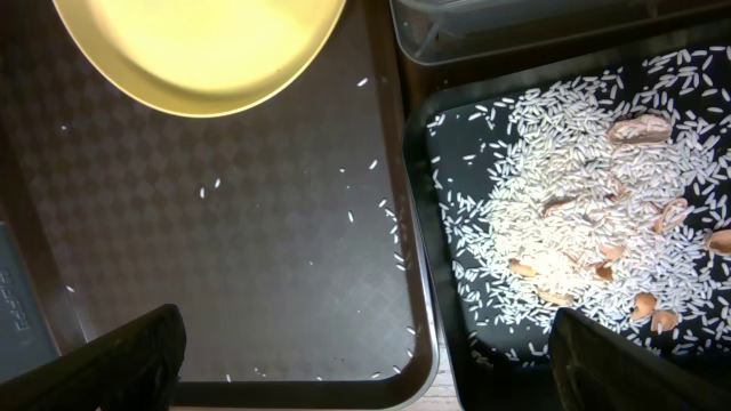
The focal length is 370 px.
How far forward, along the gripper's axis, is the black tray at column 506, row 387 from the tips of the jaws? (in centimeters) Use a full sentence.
In the pointing direction, the distance still to close between the jaws and the black tray at column 506, row 387 is 9.0 cm.

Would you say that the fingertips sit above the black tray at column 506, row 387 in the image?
Yes.

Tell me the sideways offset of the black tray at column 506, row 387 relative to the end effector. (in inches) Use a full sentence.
Measured left/right from the fingertips, the black tray at column 506, row 387 sits 3.5 in to the right.

